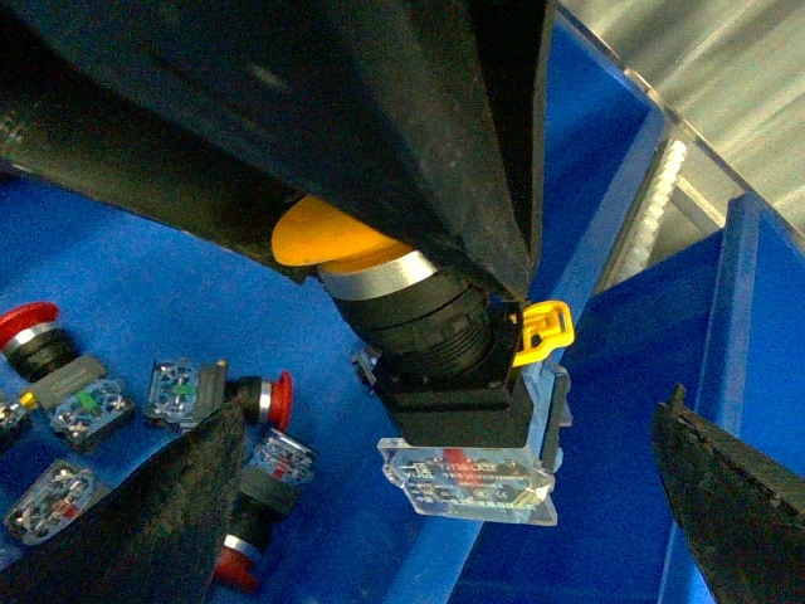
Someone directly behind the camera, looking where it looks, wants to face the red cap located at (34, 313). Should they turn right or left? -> left
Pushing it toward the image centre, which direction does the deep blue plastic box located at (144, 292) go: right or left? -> right
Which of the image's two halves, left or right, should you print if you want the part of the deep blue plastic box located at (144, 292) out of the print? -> right
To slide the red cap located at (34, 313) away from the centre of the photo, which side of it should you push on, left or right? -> right
